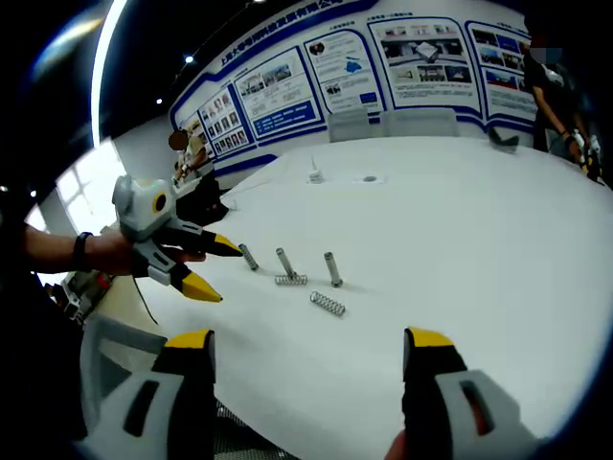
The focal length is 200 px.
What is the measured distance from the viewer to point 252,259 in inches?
14.10

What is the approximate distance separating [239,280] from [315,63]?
237.1cm

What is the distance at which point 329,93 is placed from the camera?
182.3 cm

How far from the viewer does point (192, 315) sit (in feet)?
1.018

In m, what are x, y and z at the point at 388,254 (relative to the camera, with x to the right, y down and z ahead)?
(0.123, 0.027, 0.299)

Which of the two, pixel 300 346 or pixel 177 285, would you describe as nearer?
pixel 177 285

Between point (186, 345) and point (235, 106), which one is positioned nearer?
point (186, 345)

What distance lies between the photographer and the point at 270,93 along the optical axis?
2.101 m

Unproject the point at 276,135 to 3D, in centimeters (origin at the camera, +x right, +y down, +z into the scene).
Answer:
(-46.7, -141.1, 252.4)

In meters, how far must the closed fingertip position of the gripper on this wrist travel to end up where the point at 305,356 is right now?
0.115

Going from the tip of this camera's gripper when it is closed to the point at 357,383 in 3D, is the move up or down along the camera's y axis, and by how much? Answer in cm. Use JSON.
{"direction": "down", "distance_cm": 9.0}

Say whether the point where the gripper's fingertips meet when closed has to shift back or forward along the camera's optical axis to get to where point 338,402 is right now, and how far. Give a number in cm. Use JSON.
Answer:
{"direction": "forward", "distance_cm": 2.7}

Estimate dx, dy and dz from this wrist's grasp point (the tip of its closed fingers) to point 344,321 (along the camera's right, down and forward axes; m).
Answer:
(0.039, 0.043, 0.108)

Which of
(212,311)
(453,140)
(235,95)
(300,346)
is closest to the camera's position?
(300,346)

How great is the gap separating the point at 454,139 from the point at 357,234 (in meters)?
0.830

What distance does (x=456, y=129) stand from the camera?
0.716 m

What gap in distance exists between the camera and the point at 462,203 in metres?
0.334

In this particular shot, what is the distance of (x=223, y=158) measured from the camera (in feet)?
10.784

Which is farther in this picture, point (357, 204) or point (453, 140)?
point (453, 140)

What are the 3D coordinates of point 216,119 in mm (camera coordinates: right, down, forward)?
(-1584, -2009, 2744)

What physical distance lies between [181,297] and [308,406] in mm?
352

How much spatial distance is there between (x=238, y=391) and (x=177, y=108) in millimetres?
4863

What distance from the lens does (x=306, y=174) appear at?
0.734 meters

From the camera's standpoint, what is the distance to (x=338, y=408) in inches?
5.76

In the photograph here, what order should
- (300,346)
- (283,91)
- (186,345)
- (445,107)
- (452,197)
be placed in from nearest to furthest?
(186,345), (300,346), (452,197), (445,107), (283,91)

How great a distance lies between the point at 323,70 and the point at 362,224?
2.203 meters

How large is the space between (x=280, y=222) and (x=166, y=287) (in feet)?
1.145
